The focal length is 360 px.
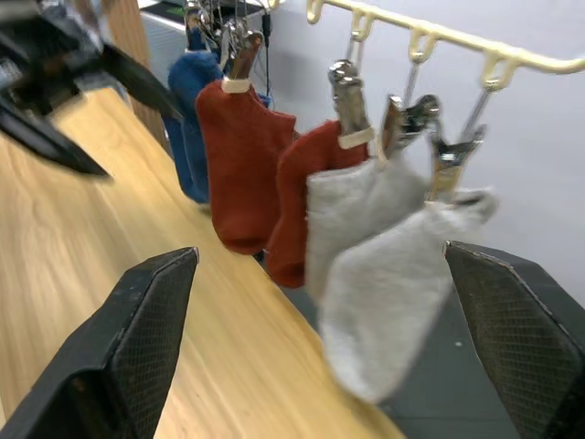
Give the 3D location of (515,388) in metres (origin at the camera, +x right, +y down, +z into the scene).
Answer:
(0.045, 0.036, 0.072)

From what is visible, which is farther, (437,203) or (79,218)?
(79,218)

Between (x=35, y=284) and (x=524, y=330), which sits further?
(x=35, y=284)

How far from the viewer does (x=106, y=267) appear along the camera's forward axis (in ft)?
1.151

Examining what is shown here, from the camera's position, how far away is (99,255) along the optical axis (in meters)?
0.362

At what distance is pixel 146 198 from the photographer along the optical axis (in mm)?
419

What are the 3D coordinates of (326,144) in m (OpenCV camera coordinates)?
(0.022, -0.045, 0.230)

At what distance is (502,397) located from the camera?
78 mm

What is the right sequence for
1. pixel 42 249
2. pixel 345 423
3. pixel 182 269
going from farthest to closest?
pixel 42 249, pixel 345 423, pixel 182 269

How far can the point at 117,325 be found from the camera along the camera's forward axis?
63 millimetres

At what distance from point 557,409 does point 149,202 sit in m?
0.415

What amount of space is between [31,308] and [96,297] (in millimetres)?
57

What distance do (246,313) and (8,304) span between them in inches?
8.62

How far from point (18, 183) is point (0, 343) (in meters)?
0.225

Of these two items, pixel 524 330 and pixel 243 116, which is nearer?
pixel 524 330

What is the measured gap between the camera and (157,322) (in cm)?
7.4

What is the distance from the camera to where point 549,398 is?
63mm

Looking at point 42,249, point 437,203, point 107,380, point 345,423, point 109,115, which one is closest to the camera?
point 107,380

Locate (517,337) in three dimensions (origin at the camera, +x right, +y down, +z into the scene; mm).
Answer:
(45, 24, 71)

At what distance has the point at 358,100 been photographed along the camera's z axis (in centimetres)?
20.1

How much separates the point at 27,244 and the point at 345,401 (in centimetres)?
35.1

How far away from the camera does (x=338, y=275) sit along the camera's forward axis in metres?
0.240

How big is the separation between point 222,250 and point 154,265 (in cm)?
29.1
